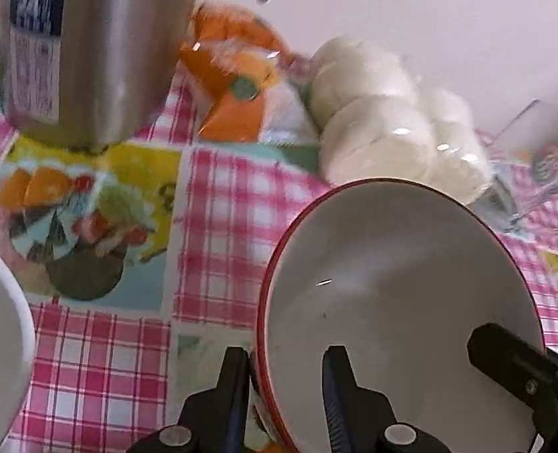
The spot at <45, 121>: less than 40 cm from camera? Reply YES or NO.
YES

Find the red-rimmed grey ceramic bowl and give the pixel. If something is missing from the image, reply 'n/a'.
<389, 317>

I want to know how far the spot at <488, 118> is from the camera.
Depth: 49.0 cm.

